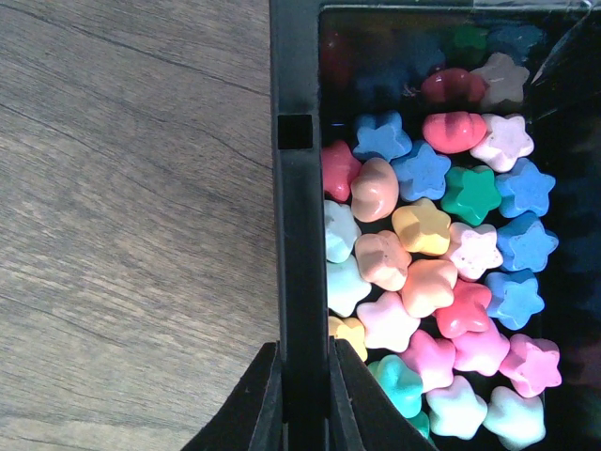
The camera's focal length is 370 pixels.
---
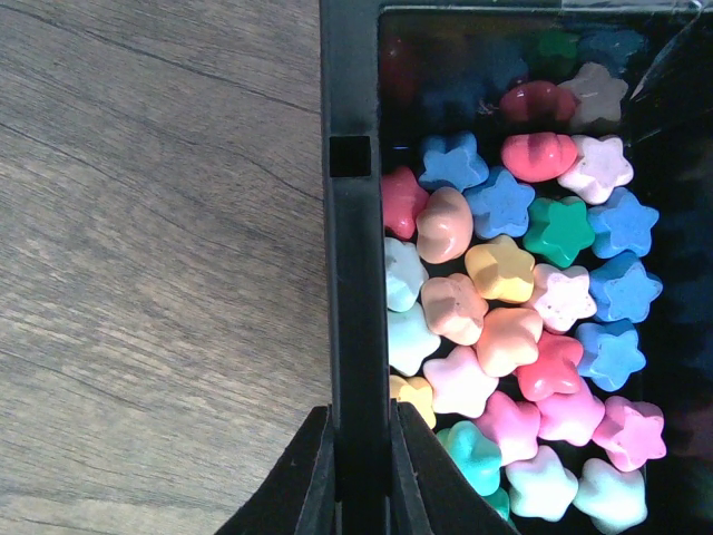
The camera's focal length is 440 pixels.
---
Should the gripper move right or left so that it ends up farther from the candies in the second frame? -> Left
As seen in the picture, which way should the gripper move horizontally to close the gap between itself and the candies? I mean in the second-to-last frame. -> Right
